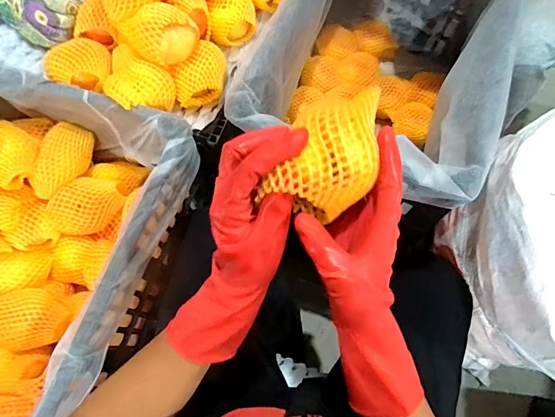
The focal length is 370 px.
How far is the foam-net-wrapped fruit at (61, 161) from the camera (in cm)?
56.8
